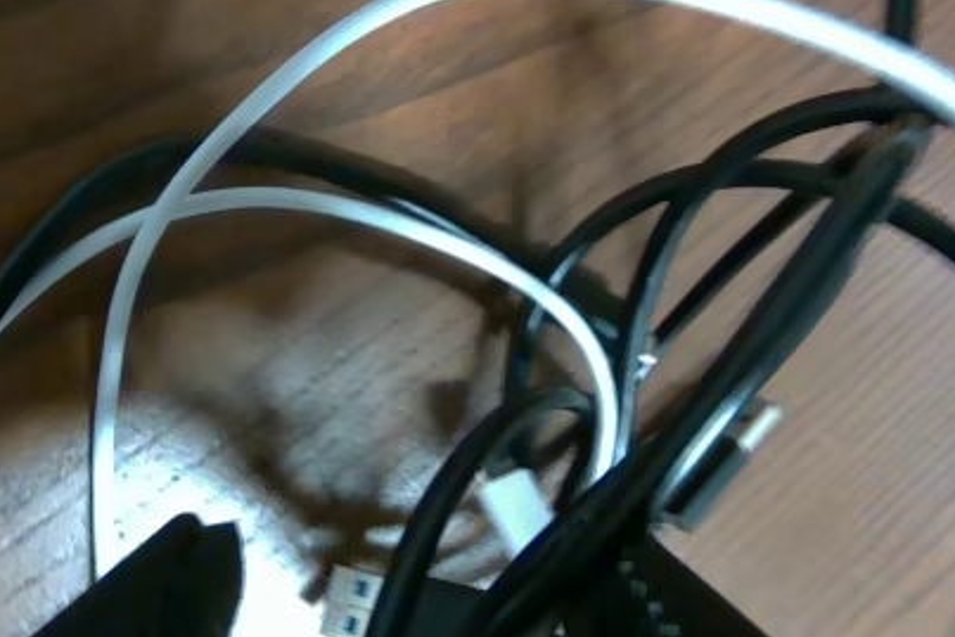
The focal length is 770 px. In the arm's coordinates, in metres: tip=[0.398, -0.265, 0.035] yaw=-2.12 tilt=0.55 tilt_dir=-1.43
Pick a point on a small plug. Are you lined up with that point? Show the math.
Small plug: at (349, 600)
Going straight down, the gripper lands at: (295, 458)
Offset right in the picture ≈ 0.009 m
Offset up in the picture ≈ -0.027 m
Picture right, in the arm's axes = (cos(yaw), sin(yaw)) = (cos(-2.12), sin(-2.12)) = (-0.522, -0.853)
Picture up, in the arm's axes = (-sin(yaw), cos(yaw)) = (0.853, -0.522)
Move = offset right * picture right + offset up * picture up = 0.009 * (-0.522, -0.853) + (-0.027) * (0.853, -0.522) = (-0.028, 0.006) m
New position = tip + move = (0.398, -0.265) + (-0.028, 0.006) = (0.370, -0.259) m
Distance to move = sqrt((-0.028)^2 + 0.006^2) = 0.029 m
Lined up (within 0.02 m)? 0.029 >= 0.02, so no
